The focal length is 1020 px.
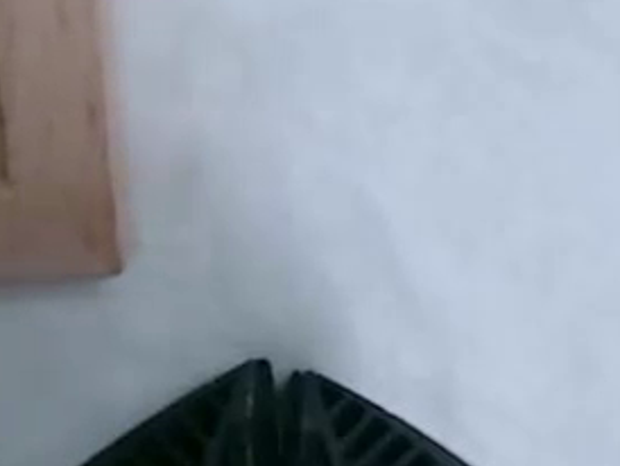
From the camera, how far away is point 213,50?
0.112m

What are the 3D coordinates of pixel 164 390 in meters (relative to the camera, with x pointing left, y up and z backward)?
(0.018, -0.019, -0.123)

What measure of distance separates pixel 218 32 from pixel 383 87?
1.9 centimetres

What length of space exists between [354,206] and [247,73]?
0.019 metres

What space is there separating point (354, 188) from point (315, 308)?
1.5 cm

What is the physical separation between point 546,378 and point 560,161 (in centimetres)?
2.7

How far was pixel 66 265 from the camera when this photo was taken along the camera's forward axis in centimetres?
10.7

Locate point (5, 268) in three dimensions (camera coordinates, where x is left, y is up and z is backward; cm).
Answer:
(3.2, -0.4, -10.8)

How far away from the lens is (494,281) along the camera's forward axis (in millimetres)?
120

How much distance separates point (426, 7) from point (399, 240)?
27mm

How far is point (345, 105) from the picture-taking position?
11.4 cm

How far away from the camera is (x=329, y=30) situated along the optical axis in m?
0.112

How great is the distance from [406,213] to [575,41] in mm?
27

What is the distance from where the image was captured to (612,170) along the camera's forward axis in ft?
0.382

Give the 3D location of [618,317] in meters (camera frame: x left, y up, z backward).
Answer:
(-0.037, -0.010, -0.122)

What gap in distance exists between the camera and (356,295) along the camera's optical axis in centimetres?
12.0

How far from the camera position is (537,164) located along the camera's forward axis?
11.6cm

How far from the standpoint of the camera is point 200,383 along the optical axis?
123mm
